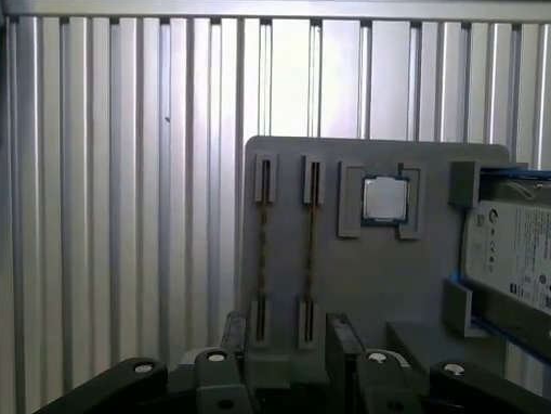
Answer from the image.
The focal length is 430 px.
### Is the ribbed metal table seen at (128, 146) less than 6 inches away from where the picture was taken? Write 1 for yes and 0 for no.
0

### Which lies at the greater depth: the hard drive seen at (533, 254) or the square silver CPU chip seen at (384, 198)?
the square silver CPU chip

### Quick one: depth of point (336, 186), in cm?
33.1 centimeters

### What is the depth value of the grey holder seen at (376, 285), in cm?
34.3 centimeters

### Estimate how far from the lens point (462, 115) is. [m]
0.340 meters

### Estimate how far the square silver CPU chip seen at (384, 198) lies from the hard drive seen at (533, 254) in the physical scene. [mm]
103 millimeters

